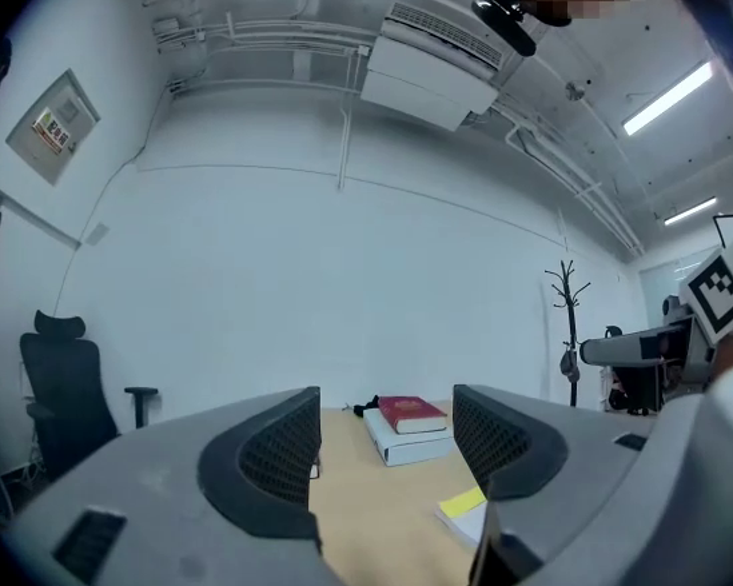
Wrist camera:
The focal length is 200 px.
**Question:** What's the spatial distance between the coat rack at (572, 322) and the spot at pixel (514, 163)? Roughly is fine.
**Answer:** 196 cm

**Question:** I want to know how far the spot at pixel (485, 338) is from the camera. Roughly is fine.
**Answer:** 118 cm

